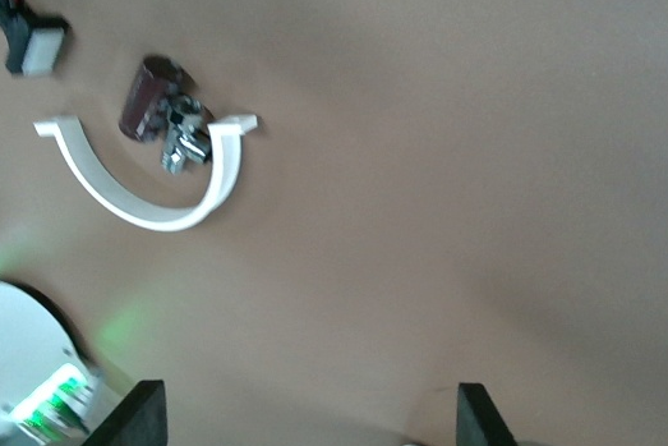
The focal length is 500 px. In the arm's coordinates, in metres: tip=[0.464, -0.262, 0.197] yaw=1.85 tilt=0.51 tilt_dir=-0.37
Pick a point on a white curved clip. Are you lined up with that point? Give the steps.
White curved clip: at (138, 211)
Where the gripper would land: (422, 180)
Gap right in the picture ≈ -0.237 m
Gap up in the picture ≈ -0.053 m
Picture right, in the arm's axes = (cos(yaw), sin(yaw)) = (cos(1.85), sin(1.85)) = (-0.276, 0.961)
Picture up, in the arm's axes = (-sin(yaw), cos(yaw)) = (-0.961, -0.276)
Move = gap right × picture right + gap up × picture up = -0.237 × (-0.276, 0.961) + (-0.053) × (-0.961, -0.276) = (0.116, -0.213) m
Target = tip + move = (0.464, -0.262) + (0.116, -0.213) = (0.580, -0.475) m
Length of the move = √(0.116² + (-0.213)²) = 0.243 m
Lined up (within 0.02 m)? 0.243 ≥ 0.02, so no
